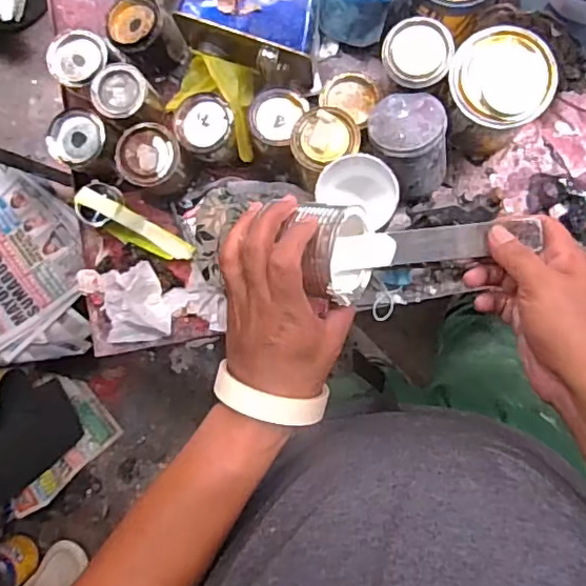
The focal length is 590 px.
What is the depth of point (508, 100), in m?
0.61
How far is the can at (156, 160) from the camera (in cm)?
70.7
